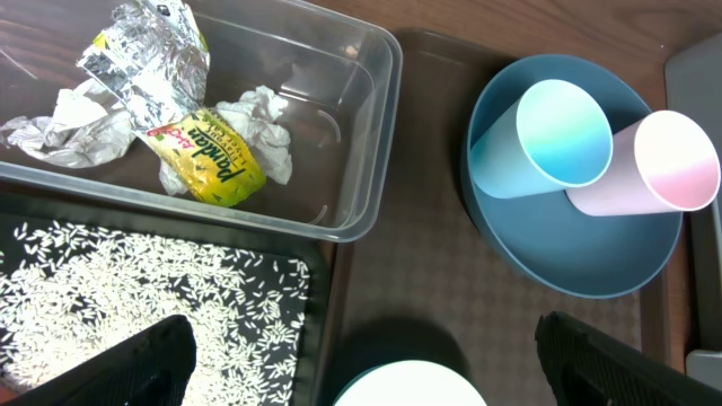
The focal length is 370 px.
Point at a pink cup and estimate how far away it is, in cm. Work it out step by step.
Location: (660, 178)
Opposite edges: (639, 121), (645, 212)
Apparent size = √((645 − 639)² + (212 − 121)²) = 91 px
Physical size ≈ 6.7 cm
Distance = focal length × physical size / apparent size = 370 × 6.7 / 91 = 27.2 cm
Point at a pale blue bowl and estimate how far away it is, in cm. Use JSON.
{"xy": [590, 255], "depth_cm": 32.0}
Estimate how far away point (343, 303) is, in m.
0.271
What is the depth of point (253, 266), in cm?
26.3
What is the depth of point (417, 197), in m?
0.304
